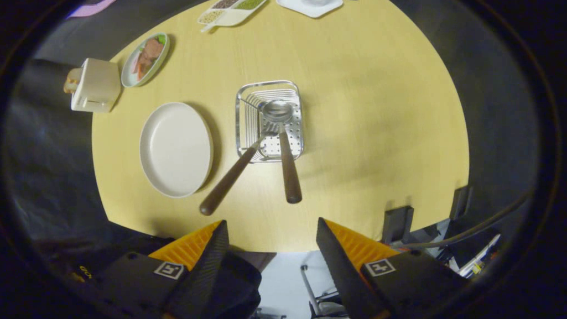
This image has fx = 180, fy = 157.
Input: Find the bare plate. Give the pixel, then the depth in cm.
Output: [175, 149], 32.8cm
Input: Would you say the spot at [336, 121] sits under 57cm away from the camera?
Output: Yes
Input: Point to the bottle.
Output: No bottle in this image
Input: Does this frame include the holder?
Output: Yes
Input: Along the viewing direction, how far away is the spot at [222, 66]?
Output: Approximately 31.2cm
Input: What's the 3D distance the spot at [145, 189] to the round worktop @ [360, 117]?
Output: Approximately 51.2cm
